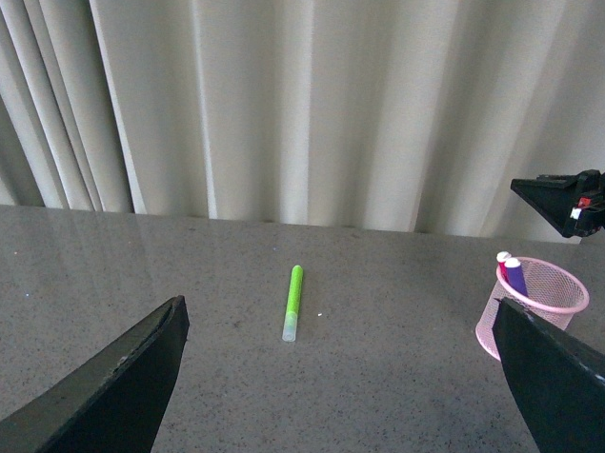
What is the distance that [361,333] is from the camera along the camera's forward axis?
46.4cm

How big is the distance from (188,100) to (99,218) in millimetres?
280

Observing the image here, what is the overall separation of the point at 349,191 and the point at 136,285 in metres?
0.374

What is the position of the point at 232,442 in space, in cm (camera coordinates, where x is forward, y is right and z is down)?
(33.7, -6.3, 19.4)

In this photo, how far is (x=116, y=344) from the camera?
7.8cm

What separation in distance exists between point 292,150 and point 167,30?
0.826 ft

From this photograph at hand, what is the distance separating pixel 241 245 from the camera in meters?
0.630

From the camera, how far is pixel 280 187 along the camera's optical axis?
67.4 centimetres

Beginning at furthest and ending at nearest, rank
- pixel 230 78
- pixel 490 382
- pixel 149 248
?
pixel 149 248
pixel 230 78
pixel 490 382

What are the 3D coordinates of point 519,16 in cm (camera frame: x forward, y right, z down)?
(51.0, 29.1, -28.2)

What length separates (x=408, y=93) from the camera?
0.562 metres

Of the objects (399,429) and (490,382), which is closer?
(399,429)

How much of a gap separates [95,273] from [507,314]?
22.59 inches

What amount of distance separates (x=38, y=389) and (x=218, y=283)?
9.23 inches

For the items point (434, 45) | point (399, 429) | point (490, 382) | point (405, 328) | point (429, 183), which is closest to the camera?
point (399, 429)

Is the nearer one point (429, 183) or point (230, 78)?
point (230, 78)

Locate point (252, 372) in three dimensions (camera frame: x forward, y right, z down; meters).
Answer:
(0.405, -0.053, 0.157)

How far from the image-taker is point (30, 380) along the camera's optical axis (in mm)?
385

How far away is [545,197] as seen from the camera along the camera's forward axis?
36.2cm

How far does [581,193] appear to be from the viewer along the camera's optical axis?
333mm

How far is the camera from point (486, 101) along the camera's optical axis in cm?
57.8

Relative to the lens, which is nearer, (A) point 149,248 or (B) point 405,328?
(B) point 405,328

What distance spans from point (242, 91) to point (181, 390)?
1.389 ft
